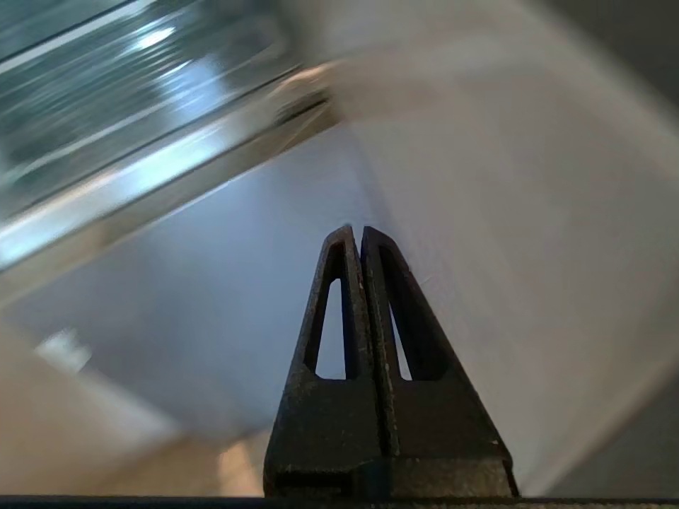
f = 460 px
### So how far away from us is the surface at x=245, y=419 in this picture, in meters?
1.127

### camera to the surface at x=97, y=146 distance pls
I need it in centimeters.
61.4

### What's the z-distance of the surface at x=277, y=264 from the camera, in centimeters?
79.4

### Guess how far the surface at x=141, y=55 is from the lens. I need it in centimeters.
57.1

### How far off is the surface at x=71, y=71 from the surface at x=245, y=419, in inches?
33.8

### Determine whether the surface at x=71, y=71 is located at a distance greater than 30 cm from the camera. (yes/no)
yes

